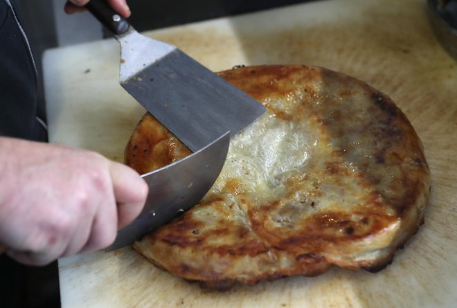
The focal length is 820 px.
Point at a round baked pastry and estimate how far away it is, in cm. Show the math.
Location: (293, 182)
Edges: (136, 242), (420, 142)
Size in the image = √((420 - 136)² + (242 - 142)²) = 301 px
Real size ≈ 29.1 cm
Distance = focal length × real size / size in the image = 820 × 29.1 / 301 = 79.3 cm
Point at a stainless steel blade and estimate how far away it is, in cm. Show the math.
Location: (183, 92)
Edges: (116, 37), (241, 129)
Size in the image = √((241 - 116)² + (129 - 37)²) = 155 px
Real size ≈ 16.5 cm
Distance = focal length × real size / size in the image = 820 × 16.5 / 155 = 87.3 cm
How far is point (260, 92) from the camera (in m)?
0.883
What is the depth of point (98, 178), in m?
0.641
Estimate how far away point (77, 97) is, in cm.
99.4
